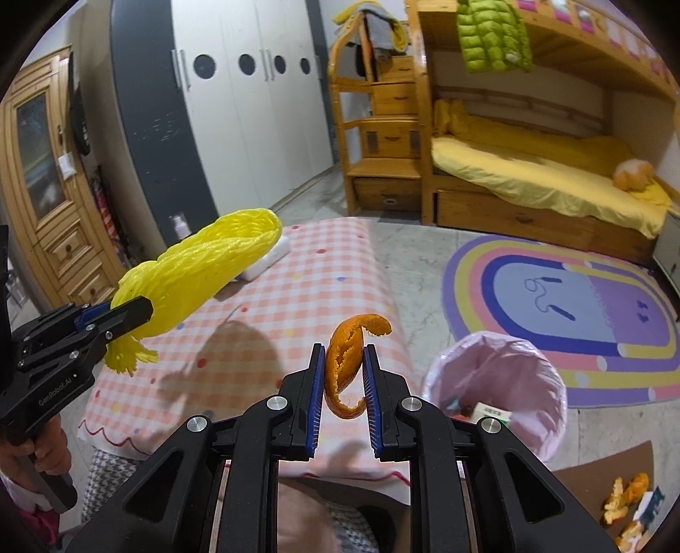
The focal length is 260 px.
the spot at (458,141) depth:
1384mm
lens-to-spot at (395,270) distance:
1062mm
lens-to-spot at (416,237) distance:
1249mm
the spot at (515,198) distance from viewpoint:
995mm
